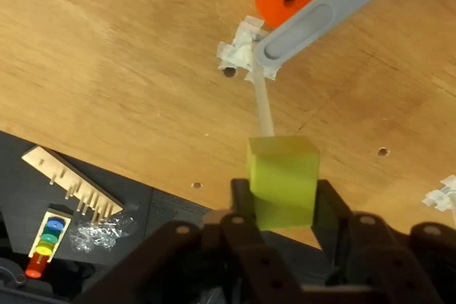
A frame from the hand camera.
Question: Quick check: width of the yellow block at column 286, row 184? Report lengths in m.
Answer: 0.028m

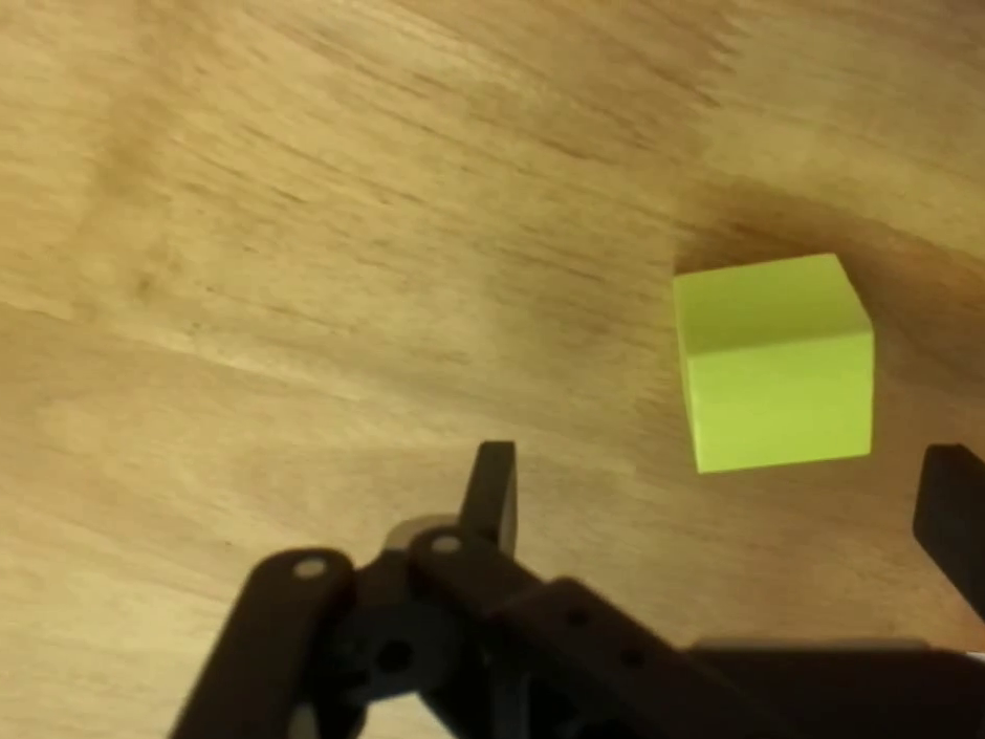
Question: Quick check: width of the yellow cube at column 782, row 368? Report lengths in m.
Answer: 0.035m

